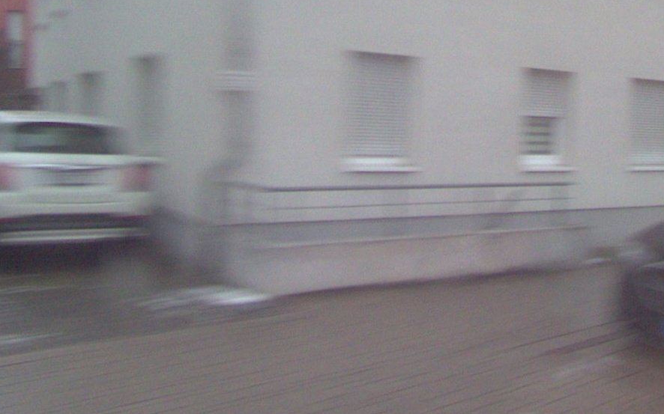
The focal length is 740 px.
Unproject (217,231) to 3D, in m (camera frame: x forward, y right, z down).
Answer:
(7.67, -1.15, 0.23)

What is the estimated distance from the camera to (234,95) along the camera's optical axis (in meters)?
7.78

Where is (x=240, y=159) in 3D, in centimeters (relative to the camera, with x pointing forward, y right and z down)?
(769, -93, -48)

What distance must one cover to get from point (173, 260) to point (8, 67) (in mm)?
24403

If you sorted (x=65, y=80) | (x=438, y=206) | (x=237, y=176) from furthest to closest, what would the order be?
(x=65, y=80), (x=438, y=206), (x=237, y=176)

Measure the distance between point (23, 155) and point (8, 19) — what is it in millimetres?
25161

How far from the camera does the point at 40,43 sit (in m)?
17.9

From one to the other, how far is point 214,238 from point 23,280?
1789mm

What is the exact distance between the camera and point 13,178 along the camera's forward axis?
7.44m

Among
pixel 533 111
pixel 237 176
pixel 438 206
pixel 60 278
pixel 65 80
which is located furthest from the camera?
pixel 65 80

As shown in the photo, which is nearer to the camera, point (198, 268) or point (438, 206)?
point (198, 268)

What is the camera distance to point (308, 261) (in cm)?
698

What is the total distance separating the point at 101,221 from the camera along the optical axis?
7804mm

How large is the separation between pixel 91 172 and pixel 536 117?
19.3ft

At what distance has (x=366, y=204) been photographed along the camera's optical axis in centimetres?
867

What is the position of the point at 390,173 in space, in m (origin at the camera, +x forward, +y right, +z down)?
(8.81, 0.71, -0.39)

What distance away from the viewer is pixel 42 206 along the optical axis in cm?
747

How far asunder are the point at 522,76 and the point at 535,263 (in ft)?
8.69

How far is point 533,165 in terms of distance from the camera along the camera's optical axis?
986cm

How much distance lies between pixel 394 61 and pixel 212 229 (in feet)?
9.77

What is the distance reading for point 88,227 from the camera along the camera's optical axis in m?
7.67

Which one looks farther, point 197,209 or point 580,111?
point 580,111

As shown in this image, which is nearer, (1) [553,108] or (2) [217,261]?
(2) [217,261]
